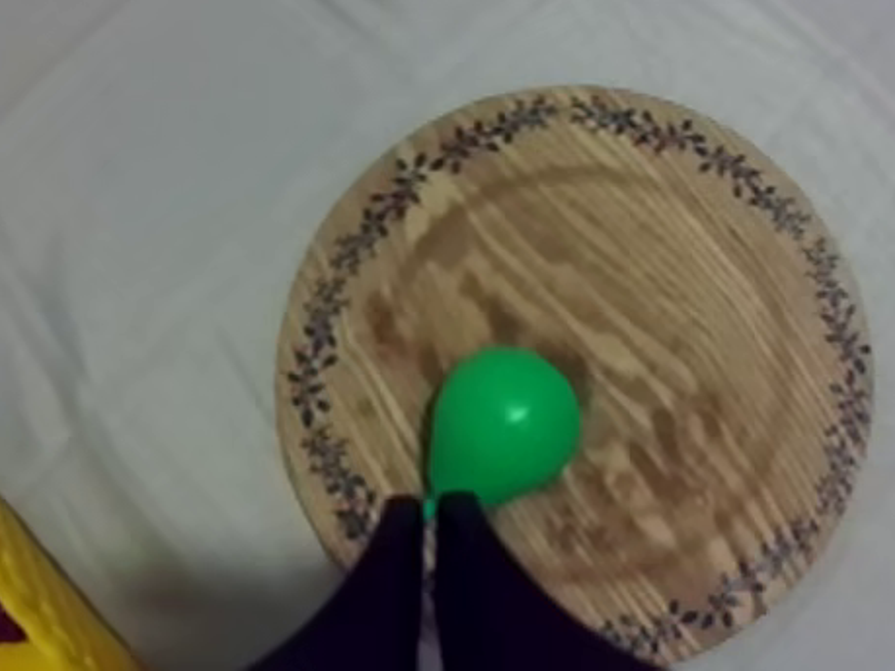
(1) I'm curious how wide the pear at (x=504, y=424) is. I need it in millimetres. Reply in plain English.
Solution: The physical width of the pear at (x=504, y=424) comes out to 74 mm.
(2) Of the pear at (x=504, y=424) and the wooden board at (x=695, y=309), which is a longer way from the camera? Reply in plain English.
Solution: Of the pear at (x=504, y=424) and the wooden board at (x=695, y=309), the one farther from the camera is the wooden board.
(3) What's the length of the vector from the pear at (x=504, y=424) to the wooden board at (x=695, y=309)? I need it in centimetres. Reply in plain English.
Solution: The distance from the pear at (x=504, y=424) to the wooden board at (x=695, y=309) is 14.2 cm.
